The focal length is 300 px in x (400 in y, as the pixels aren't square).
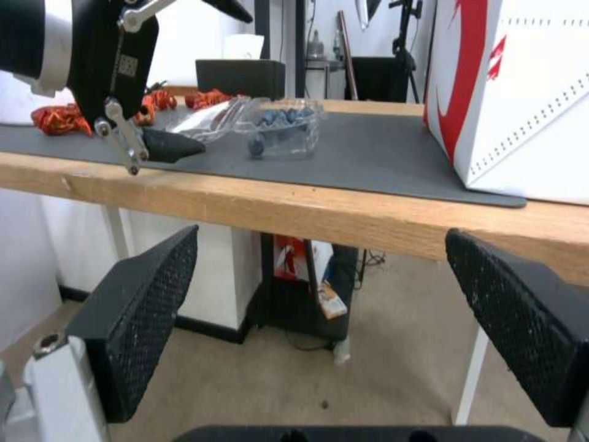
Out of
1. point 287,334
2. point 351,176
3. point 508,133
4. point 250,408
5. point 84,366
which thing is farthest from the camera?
point 287,334

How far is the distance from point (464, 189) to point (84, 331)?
253mm

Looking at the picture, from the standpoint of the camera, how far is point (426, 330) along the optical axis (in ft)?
4.292

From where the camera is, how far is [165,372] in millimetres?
1136

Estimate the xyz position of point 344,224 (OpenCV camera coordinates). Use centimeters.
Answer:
(3.5, 0.2, 21.2)

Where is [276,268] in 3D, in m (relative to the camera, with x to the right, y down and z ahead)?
(-0.084, 0.154, 1.316)

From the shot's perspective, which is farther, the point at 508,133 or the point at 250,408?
the point at 250,408

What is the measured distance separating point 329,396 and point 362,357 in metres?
0.209

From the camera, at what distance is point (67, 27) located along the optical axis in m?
0.175

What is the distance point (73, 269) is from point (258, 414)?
108.2cm

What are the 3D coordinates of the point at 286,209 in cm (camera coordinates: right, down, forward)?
(-0.7, -0.7, 22.4)

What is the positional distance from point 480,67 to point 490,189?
69mm

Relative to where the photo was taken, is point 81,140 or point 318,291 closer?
point 81,140

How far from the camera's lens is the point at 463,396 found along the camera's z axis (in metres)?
0.906

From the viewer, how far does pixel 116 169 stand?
0.299 meters

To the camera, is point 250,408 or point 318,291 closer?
point 250,408

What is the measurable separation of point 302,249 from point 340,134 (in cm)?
88.7

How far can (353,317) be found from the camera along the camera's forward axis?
1366 mm

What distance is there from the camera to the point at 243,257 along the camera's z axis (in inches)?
47.39

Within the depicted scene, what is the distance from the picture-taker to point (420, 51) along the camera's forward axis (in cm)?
236.9

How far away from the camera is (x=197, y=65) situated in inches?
32.13

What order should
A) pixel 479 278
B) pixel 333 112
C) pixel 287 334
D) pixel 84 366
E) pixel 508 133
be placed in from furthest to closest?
pixel 287 334
pixel 333 112
pixel 508 133
pixel 479 278
pixel 84 366

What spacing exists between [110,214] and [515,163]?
48.46 inches
